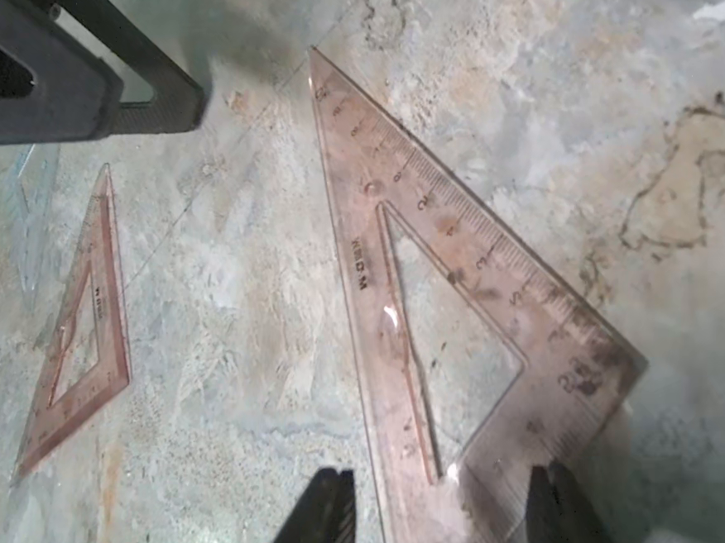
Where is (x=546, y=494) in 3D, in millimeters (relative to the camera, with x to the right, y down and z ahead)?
(30, 33, 93)

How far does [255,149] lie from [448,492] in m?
0.100

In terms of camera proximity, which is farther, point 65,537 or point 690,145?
point 65,537

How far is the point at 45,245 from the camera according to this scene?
25.5 cm

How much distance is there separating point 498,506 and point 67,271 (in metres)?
0.196

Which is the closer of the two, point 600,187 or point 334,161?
point 600,187

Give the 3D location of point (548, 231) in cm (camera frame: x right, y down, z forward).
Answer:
(3.6, -0.8, 10.4)

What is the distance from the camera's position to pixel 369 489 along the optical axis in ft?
0.428

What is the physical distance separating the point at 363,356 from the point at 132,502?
0.101 meters

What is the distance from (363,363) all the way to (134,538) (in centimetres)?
10.2

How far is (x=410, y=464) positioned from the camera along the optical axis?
124mm

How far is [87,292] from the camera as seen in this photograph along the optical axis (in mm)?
225

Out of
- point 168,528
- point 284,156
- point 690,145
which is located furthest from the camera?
point 168,528

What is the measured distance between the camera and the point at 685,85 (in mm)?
88

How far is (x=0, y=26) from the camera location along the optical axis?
12.1 cm

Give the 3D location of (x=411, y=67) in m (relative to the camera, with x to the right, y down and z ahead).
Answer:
(0.012, -0.046, 0.128)

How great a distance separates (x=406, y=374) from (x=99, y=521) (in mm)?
131

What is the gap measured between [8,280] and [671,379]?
11.24 inches

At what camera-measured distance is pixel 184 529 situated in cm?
17.3

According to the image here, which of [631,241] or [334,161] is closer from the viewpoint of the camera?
[631,241]

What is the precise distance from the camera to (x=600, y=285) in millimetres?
98

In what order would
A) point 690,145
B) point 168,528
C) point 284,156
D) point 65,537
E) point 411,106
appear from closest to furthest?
point 690,145 < point 411,106 < point 284,156 < point 168,528 < point 65,537

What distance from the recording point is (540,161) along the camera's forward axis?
0.106 m
